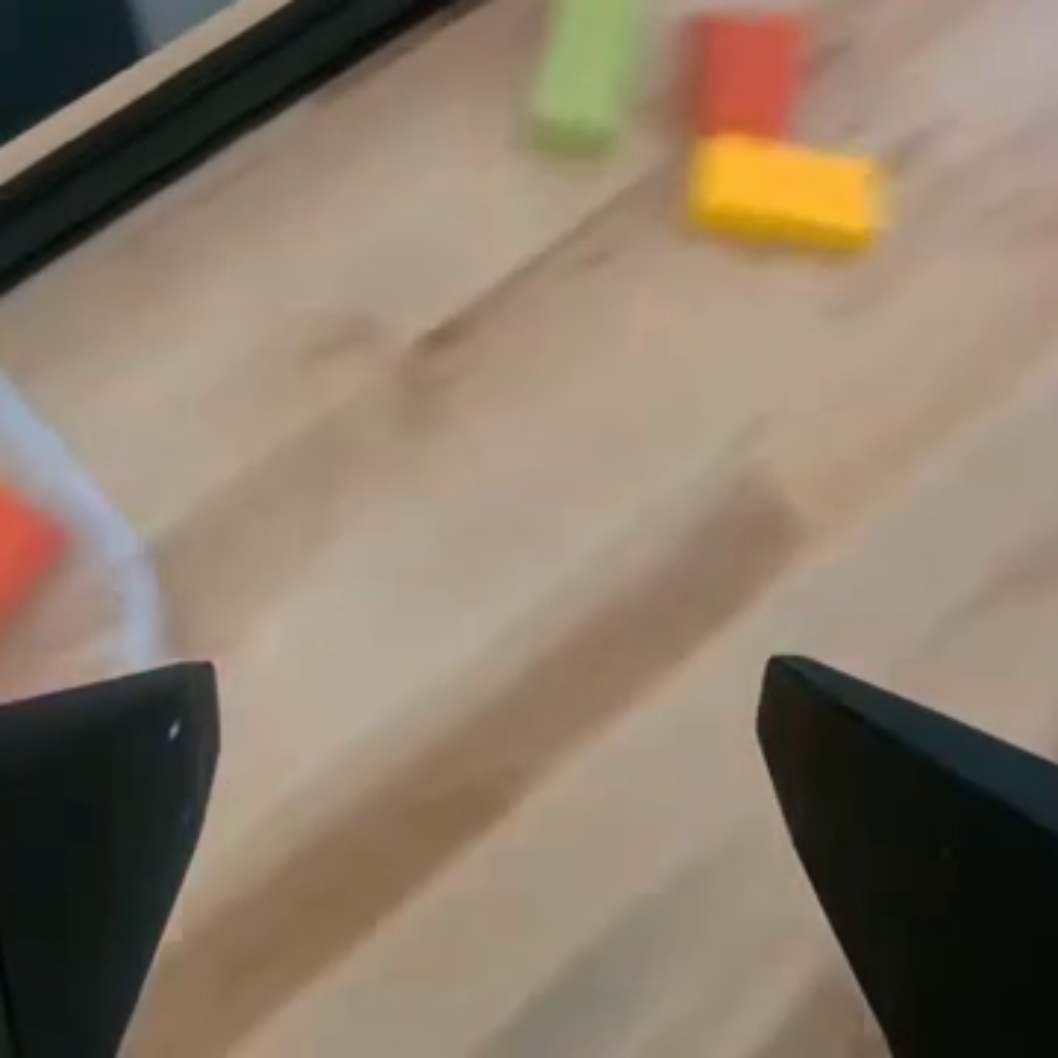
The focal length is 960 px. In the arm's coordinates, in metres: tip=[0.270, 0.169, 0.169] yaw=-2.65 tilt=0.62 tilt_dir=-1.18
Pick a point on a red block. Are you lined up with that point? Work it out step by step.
Red block: at (750, 45)
Spot straight below the gripper: (395, 764)
Offset right in the image ≈ 0.118 m
Offset up in the image ≈ 0.237 m
Image right, in the arm's axes = (cos(yaw), sin(yaw)) = (cos(-2.65), sin(-2.65)) = (-0.882, -0.472)
Image up, in the arm's axes = (-sin(yaw), cos(yaw)) = (0.472, -0.882)
Move = offset right × image right + offset up × image up = 0.118 × (-0.882, -0.472) + 0.237 × (0.472, -0.882) = (0.008, -0.265) m
New position = tip + move = (0.270, 0.169) + (0.008, -0.265) = (0.278, -0.096) m
Distance to move = √(0.008² + (-0.265)²) = 0.265 m
Lined up (within 0.02 m)? 0.265 ≥ 0.02, so no
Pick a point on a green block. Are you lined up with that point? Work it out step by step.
Green block: at (592, 48)
Spot straight below the gripper: (395, 764)
Offset right in the image ≈ 0.064 m
Offset up in the image ≈ 0.236 m
Image right, in the arm's axes = (cos(yaw), sin(yaw)) = (cos(-2.65), sin(-2.65)) = (-0.882, -0.472)
Image up, in the arm's axes = (-sin(yaw), cos(yaw)) = (0.472, -0.882)
Move = offset right × image right + offset up × image up = 0.064 × (-0.882, -0.472) + 0.236 × (0.472, -0.882) = (0.055, -0.238) m
New position = tip + move = (0.270, 0.169) + (0.055, -0.238) = (0.325, -0.069) m
Distance to move = √(0.055² + (-0.238)²) = 0.244 m
Lined up (within 0.02 m)? 0.244 ≥ 0.02, so no
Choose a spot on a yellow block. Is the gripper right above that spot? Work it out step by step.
Yellow block: at (777, 192)
Spot straight below the gripper: (395, 764)
Offset right in the image ≈ 0.125 m
Offset up in the image ≈ 0.184 m
Image right, in the arm's axes = (cos(yaw), sin(yaw)) = (cos(-2.65), sin(-2.65)) = (-0.882, -0.472)
Image up, in the arm's axes = (-sin(yaw), cos(yaw)) = (0.472, -0.882)
Move = offset right × image right + offset up × image up = 0.125 × (-0.882, -0.472) + 0.184 × (0.472, -0.882) = (-0.023, -0.221) m
New position = tip + move = (0.270, 0.169) + (-0.023, -0.221) = (0.247, -0.052) m
Distance to move = √((-0.023)² + (-0.221)²) = 0.222 m
Lined up (within 0.02 m)? 0.222 ≥ 0.02, so no
